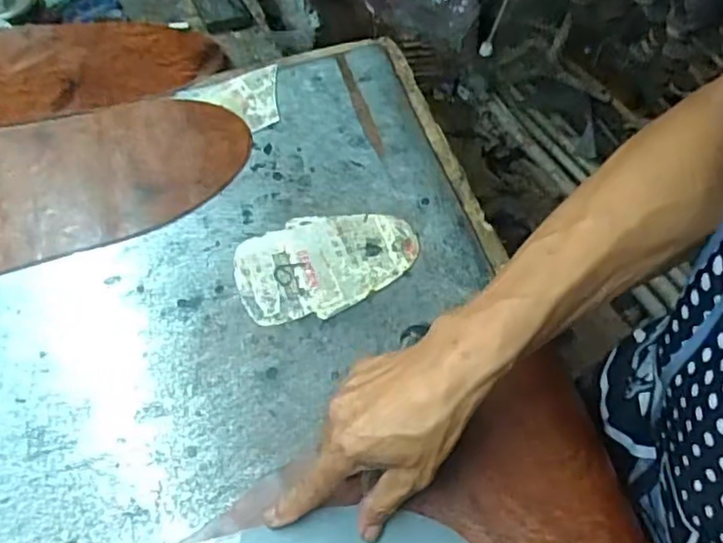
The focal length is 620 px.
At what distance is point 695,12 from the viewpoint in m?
1.456

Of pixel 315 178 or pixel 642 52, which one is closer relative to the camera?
pixel 315 178

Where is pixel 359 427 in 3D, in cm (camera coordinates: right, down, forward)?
(-0.1, 9.3, 37.1)

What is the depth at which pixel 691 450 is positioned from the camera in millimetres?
345

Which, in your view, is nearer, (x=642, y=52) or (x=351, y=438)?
(x=351, y=438)

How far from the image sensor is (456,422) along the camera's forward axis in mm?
363

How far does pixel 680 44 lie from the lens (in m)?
1.522

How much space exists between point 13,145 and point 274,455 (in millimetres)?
386

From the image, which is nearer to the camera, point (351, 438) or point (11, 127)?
point (351, 438)

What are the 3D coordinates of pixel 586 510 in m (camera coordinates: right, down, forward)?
(0.152, 0.161, 0.417)

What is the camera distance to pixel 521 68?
177.8 centimetres

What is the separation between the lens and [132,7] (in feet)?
2.376

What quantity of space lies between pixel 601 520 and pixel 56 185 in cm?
51.8

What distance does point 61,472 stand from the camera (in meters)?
0.429

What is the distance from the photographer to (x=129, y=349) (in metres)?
0.483

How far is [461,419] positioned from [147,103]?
438 mm

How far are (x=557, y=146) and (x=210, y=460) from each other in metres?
1.552

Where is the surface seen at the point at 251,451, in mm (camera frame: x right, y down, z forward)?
(-78, 128, 442)

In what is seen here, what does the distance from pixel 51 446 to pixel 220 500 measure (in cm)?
12.8

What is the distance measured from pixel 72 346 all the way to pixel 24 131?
240 mm

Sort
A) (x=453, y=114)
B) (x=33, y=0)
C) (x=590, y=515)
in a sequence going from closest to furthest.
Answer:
(x=590, y=515), (x=33, y=0), (x=453, y=114)

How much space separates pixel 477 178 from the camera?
180.8 cm

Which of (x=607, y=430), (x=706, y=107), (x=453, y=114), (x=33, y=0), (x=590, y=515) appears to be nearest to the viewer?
(x=706, y=107)
